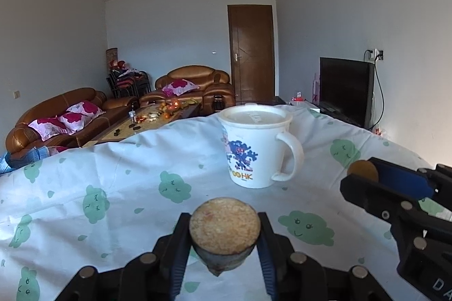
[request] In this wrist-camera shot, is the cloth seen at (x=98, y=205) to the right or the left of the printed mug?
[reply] left
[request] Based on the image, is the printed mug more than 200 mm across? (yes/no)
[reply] no
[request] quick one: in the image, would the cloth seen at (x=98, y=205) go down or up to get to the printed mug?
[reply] up
